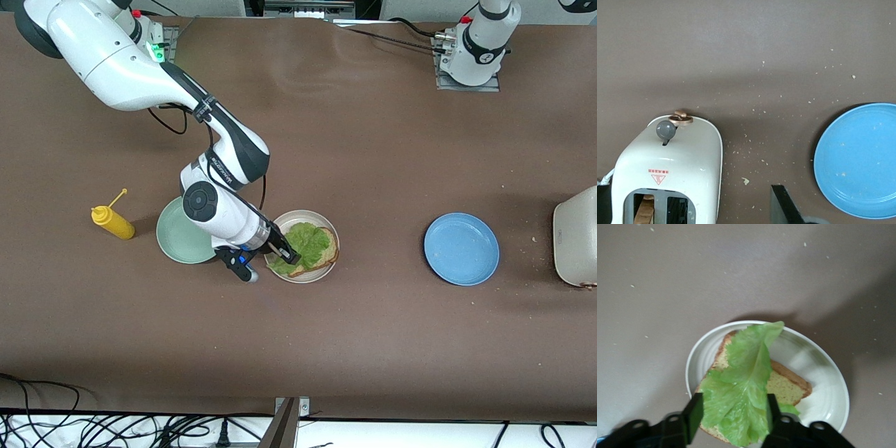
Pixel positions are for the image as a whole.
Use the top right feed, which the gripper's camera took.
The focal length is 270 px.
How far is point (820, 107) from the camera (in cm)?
44.9
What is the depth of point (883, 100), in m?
0.44
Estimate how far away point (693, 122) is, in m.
0.43
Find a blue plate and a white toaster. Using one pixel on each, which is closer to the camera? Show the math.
Blue plate: pixel (872, 159), depth ≈ 44.9 cm
White toaster: pixel (671, 162), depth ≈ 31.3 cm
Compare the depths: 31.3 < 44.9
Answer: white toaster
